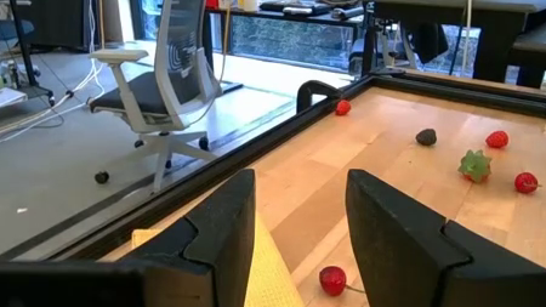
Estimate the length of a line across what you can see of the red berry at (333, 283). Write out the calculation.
True span ~ 2.3 cm
Edge pixels: (333, 266), (333, 296)
Apparent span = 296 - 266 = 30 px
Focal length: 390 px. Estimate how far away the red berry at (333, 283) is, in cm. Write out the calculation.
Depth = focal length * true span / apparent span = 390 * 2.3 / 30 = 29.9 cm
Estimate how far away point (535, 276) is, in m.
0.041
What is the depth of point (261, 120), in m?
2.897
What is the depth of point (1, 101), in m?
2.856
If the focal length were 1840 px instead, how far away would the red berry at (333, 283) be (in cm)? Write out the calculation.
Depth = focal length * true span / apparent span = 1840 * 2.3 / 30 = 141.1 cm
